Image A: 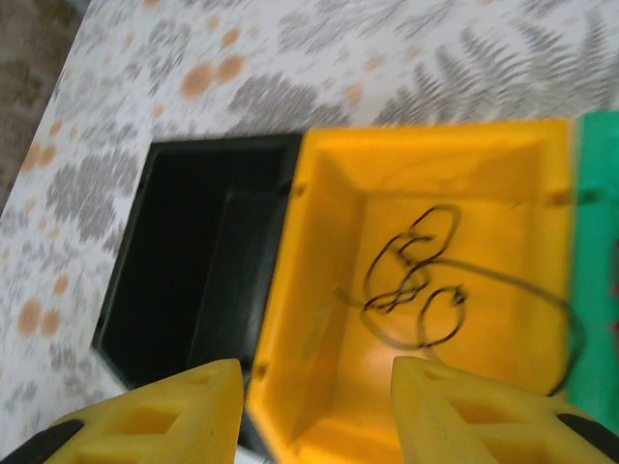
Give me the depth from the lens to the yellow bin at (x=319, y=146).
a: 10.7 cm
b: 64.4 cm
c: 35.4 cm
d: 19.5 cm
d
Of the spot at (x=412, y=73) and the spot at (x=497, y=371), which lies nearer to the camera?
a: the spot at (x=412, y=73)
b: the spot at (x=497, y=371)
b
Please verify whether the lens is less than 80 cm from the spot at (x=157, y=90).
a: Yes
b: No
a
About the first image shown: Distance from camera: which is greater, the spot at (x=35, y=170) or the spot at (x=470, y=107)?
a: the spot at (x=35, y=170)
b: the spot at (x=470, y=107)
a
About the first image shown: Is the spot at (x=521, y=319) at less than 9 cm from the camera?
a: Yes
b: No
b
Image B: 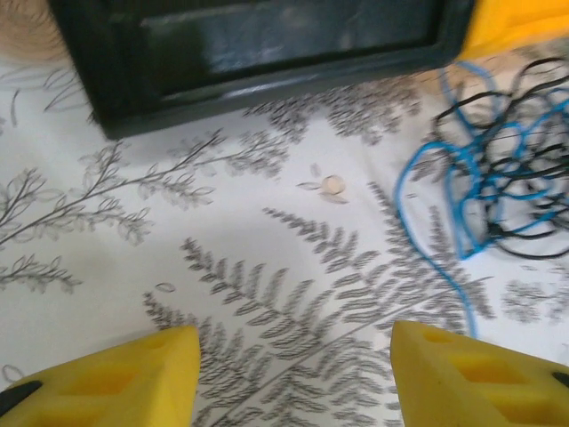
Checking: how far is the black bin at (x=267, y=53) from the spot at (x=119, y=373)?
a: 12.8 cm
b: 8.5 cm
b
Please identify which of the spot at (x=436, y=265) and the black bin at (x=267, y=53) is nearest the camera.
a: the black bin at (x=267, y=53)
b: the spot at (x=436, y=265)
a
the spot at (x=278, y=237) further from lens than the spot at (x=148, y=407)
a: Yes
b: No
a
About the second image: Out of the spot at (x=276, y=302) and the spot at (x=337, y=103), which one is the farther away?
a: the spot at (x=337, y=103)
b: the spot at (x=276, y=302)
a
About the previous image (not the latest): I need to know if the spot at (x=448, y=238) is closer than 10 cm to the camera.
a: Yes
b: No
b
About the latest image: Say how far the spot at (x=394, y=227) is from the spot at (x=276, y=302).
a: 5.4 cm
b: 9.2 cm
a
